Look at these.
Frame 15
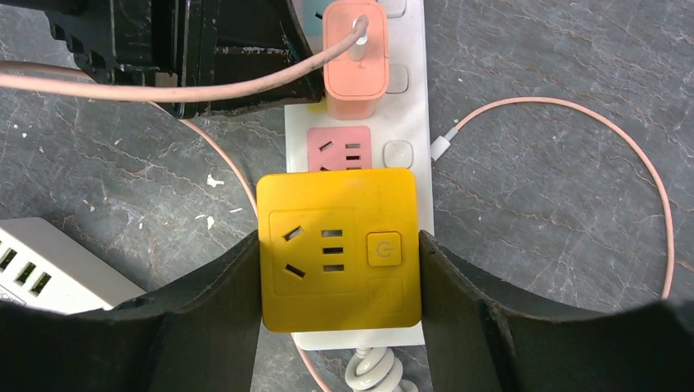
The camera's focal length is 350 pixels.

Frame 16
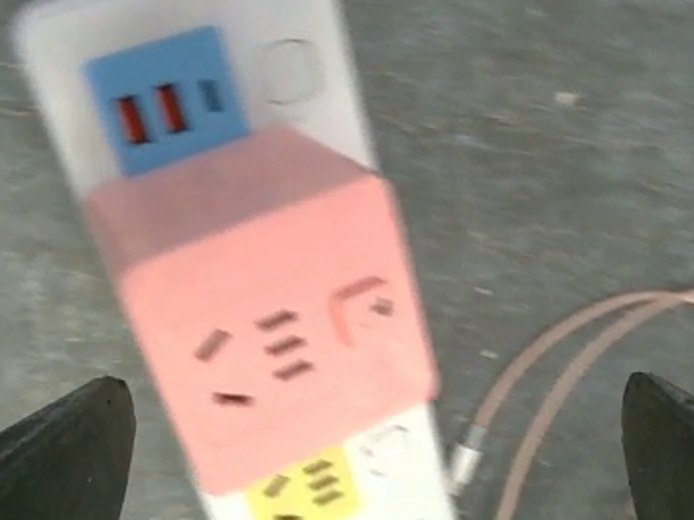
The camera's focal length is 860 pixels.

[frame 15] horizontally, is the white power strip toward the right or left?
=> left
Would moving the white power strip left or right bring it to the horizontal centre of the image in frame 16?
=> right
